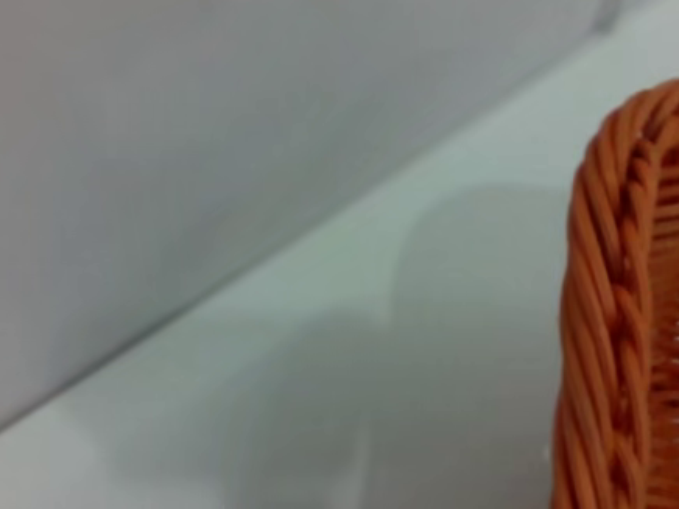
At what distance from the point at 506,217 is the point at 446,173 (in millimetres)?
29

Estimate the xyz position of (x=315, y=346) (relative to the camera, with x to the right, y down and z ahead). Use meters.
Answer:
(-0.008, 0.031, 0.317)

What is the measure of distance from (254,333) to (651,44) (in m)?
0.206

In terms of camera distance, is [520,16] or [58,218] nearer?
[58,218]

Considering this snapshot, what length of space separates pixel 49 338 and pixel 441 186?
153mm

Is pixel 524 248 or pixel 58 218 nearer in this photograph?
pixel 58 218

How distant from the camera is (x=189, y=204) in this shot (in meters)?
0.288

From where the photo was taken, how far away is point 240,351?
31.5 centimetres

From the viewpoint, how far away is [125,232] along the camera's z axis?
0.277m

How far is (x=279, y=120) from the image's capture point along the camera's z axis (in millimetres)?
288

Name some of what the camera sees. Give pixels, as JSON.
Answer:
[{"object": "grey wall", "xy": [114, 97]}]

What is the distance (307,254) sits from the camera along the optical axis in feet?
1.097

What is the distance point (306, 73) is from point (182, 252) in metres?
0.071

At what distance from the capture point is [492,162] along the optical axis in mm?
365

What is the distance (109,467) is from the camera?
297 mm

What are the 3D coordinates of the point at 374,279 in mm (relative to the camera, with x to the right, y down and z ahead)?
(12, 9, 330)

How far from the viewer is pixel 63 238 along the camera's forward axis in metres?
0.259
